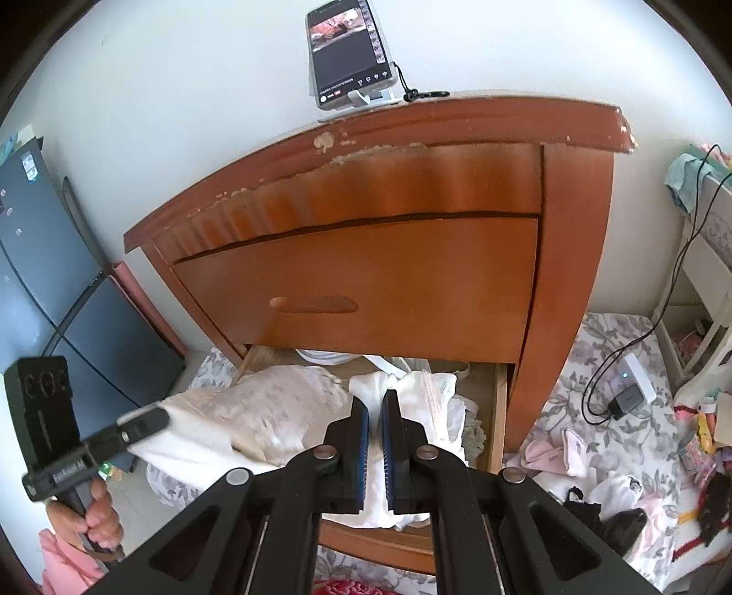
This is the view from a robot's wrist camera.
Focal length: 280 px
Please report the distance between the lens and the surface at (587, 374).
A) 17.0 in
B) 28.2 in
A
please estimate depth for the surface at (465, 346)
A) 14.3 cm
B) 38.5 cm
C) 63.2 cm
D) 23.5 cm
D
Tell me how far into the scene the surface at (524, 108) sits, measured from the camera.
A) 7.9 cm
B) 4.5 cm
A
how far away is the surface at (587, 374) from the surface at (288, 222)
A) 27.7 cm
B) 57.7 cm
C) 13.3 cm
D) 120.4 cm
B
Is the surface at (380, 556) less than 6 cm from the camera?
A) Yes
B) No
B
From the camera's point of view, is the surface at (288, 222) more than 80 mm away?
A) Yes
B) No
A
